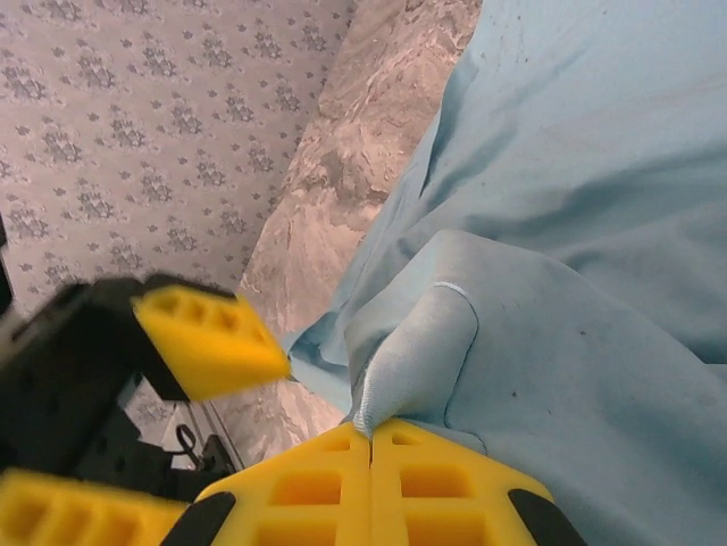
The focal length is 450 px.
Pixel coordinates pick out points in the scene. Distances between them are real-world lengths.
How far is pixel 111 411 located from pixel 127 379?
0.049 ft

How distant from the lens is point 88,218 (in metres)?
0.64

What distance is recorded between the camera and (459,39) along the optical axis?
44.3cm

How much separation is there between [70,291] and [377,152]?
371mm

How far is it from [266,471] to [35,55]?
732 millimetres

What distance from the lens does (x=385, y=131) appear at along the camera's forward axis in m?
0.50

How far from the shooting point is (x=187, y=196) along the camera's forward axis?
2.313 feet

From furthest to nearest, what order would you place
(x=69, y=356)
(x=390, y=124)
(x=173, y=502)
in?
(x=390, y=124) → (x=173, y=502) → (x=69, y=356)

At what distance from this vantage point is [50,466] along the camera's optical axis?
15.4 centimetres

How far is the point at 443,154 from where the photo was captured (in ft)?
1.28

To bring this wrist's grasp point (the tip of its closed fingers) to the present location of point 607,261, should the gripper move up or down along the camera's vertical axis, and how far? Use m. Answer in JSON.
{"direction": "up", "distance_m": 0.042}

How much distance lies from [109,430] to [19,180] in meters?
0.58

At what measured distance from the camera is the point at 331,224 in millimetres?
524

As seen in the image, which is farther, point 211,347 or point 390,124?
point 390,124

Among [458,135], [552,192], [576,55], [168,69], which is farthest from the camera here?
[168,69]

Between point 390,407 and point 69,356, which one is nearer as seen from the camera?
point 390,407

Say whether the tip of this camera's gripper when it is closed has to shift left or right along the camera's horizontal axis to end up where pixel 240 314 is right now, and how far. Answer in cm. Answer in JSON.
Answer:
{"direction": "left", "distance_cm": 5.2}

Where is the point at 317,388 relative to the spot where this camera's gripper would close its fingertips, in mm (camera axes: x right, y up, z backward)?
(-45, -70, -315)

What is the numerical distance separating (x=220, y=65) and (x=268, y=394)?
1.692ft

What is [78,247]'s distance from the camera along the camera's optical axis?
0.64 m

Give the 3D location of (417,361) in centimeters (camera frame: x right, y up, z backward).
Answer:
(1.2, -1.9, -9.8)

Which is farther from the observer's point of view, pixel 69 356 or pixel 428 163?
pixel 428 163

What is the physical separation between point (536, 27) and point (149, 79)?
0.55 meters

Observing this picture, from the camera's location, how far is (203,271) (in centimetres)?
74.0

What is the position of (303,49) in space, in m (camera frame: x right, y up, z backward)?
(-0.105, 0.383, -0.755)

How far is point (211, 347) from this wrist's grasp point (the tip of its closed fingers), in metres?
0.10

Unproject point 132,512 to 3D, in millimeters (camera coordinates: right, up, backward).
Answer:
(-63, -65, -120)
